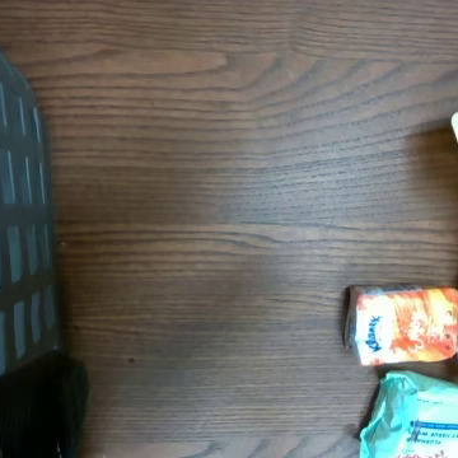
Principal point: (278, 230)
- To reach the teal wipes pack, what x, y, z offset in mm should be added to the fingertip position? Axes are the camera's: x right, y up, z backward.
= 104, -107, -199
